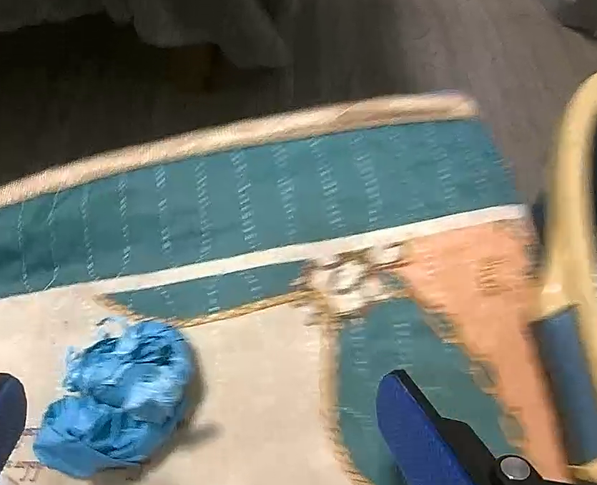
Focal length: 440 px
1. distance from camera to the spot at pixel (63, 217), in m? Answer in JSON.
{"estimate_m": 0.192}
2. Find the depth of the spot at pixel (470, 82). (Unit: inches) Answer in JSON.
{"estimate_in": 20.9}
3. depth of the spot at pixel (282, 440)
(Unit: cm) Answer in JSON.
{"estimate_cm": 16.4}
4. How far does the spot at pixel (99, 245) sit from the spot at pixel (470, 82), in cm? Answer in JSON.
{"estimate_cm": 51.9}
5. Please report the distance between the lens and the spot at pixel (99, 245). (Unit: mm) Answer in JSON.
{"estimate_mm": 190}
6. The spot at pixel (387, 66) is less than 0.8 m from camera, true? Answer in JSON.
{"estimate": true}
